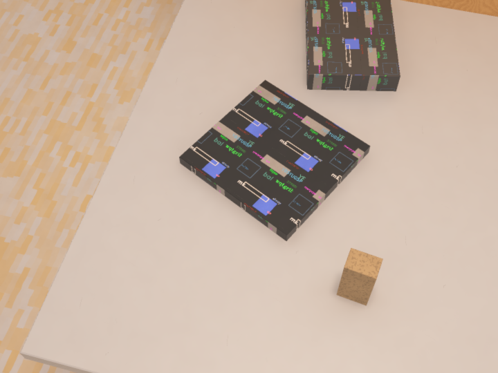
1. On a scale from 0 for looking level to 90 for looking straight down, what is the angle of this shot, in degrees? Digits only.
57
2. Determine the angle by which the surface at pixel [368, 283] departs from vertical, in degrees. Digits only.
0
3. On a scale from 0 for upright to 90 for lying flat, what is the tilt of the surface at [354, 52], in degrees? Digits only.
90
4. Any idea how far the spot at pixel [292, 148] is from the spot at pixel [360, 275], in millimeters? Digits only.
291
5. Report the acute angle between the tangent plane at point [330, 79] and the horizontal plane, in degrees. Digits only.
90
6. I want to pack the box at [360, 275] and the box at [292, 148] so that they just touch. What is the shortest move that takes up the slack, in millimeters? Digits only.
105
